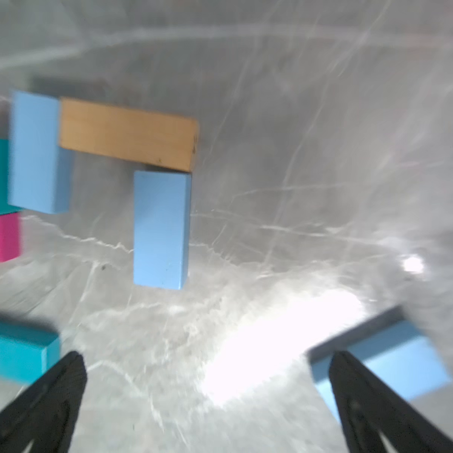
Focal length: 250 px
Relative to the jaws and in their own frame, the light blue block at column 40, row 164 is 9.2 centimeters left, 5.2 centimeters up and 7.9 centimeters forward.
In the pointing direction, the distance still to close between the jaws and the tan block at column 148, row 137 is 7.4 centimeters.
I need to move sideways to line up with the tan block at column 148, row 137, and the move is 2.9 centimeters left.
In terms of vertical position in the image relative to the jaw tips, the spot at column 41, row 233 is further up.
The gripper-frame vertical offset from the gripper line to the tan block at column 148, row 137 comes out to 6.6 centimeters up.
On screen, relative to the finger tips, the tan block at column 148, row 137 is higher.
